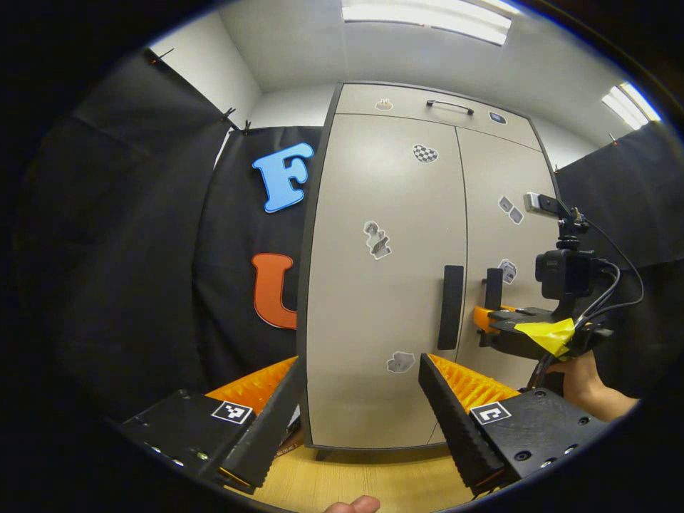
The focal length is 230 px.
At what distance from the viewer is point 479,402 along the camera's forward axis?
0.224ft

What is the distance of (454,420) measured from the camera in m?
0.064

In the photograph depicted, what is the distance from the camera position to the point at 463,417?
60 mm

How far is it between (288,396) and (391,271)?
25.2 cm

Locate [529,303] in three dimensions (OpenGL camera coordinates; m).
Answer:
(0.328, -0.096, -0.294)

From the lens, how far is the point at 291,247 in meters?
0.760

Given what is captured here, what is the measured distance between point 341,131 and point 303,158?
1.645 ft

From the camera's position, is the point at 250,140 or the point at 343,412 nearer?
the point at 343,412

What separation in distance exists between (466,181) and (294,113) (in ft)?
3.128

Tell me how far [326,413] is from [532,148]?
0.753 m

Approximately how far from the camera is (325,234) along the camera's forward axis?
331 mm

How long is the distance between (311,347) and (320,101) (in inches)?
47.19

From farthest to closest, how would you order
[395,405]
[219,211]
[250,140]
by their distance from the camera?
[250,140] → [219,211] → [395,405]

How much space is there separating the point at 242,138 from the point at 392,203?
0.815 m

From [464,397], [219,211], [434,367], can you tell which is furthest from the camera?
[219,211]

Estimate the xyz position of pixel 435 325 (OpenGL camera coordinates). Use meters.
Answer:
(0.140, -0.121, -0.310)

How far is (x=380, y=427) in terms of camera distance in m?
0.301

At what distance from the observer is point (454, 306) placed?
0.281 m

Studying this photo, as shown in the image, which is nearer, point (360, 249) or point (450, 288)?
point (450, 288)

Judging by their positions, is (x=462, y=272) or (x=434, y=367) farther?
(x=462, y=272)

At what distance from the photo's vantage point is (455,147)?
0.338 metres

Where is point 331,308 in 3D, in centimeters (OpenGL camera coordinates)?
(-1.6, -8.6, -32.1)

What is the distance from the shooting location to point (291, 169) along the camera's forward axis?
78.9 centimetres
